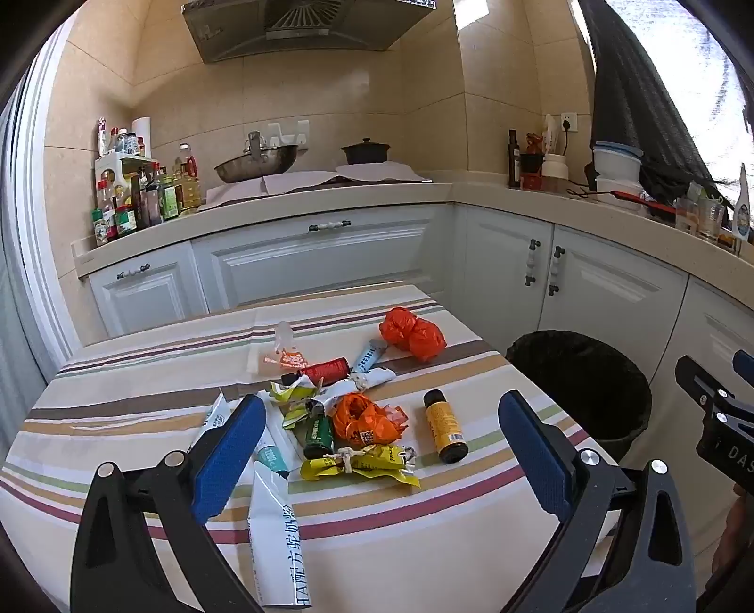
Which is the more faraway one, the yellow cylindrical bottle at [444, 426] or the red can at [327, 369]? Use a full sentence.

Between the red can at [327, 369] and the yellow cylindrical bottle at [444, 426], the one that lies farther from the camera is the red can.

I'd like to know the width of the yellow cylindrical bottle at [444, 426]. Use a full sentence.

Width-wise, the yellow cylindrical bottle at [444, 426] comes in at 0.9 in.

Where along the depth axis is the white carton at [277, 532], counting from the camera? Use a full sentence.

Relative to the camera, the white carton at [277, 532] sits at a depth of 5.2 in.

